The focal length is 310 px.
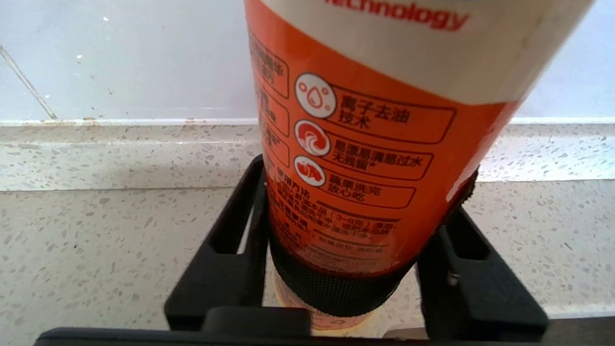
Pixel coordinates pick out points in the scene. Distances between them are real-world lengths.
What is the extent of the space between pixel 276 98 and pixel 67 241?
19.4cm

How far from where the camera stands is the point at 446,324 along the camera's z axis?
0.071 meters

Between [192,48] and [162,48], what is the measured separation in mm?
14

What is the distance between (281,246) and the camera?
8.2cm

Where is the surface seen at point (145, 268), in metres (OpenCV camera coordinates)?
(-0.090, 0.052, 0.174)

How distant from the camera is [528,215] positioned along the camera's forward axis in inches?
8.19

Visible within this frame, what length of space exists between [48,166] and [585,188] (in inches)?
14.14

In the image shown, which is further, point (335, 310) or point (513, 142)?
point (513, 142)

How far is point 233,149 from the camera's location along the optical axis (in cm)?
18.5

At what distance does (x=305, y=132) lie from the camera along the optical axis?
0.052 m

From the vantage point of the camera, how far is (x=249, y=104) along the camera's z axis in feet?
0.582

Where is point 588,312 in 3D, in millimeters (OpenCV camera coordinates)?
(155, 75, 171)

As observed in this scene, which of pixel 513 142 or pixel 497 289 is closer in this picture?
pixel 497 289

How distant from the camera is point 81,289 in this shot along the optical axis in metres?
0.166

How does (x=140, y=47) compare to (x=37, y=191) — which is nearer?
(x=140, y=47)

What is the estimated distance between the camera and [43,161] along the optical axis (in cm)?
18.3

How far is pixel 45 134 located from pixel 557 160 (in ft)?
1.046

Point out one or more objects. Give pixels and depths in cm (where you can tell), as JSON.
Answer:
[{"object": "tabletop", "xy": [111, 240], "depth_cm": 18.4}, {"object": "orange bottle", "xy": [355, 158]}]
